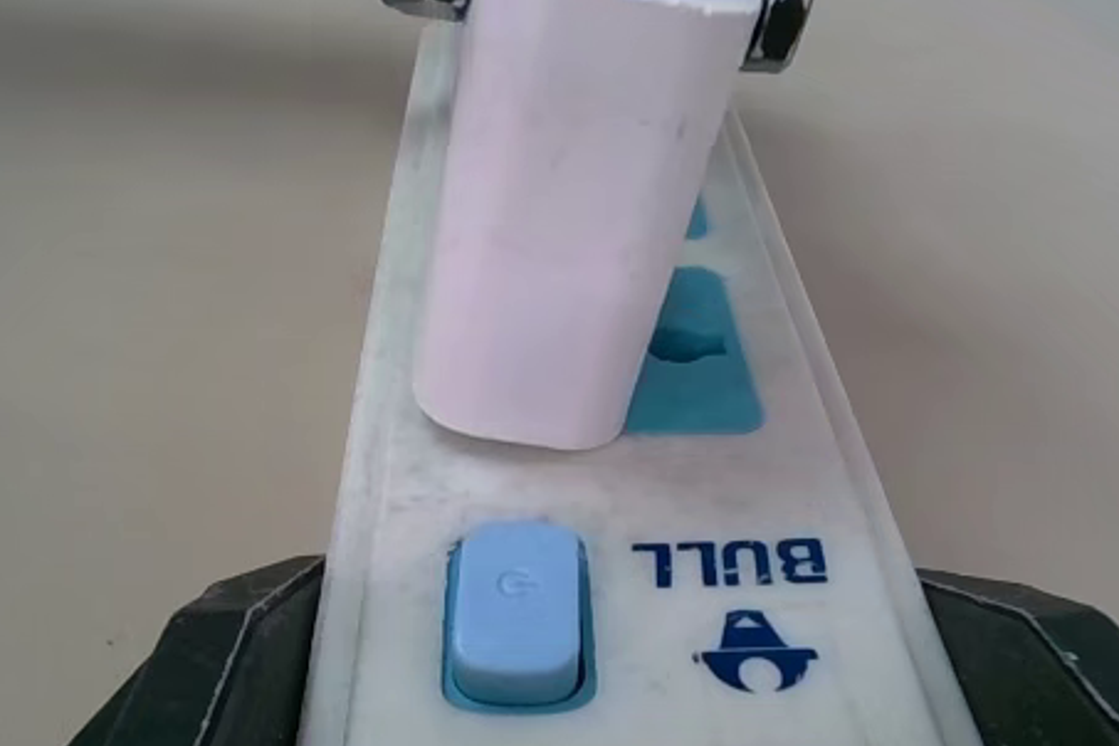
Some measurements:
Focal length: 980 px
the pale blue switch @ (x=512, y=631) - width: 1.1 centimeters.
depth of the pale blue switch @ (x=512, y=631): 7.9 centimeters.
